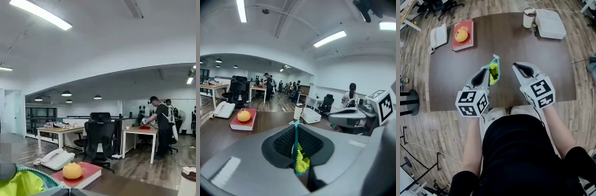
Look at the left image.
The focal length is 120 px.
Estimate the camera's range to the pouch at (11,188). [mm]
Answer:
Somewhere near 118 millimeters.
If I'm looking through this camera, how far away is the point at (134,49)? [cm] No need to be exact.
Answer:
I'd say 292 centimeters.
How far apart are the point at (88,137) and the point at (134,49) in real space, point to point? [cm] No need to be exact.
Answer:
About 226 centimeters.
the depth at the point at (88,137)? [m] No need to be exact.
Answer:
The depth is 1.98 meters.
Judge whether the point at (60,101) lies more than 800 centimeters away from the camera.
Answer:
Nope
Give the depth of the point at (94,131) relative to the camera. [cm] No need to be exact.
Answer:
Approximately 196 centimeters.
